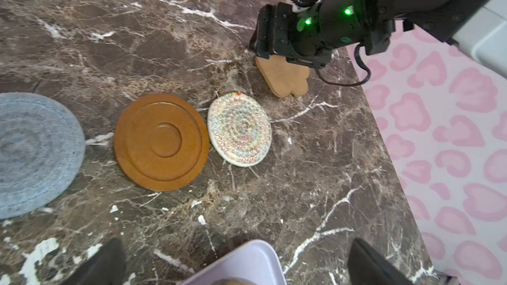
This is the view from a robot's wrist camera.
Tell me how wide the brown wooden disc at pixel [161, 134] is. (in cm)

10.6

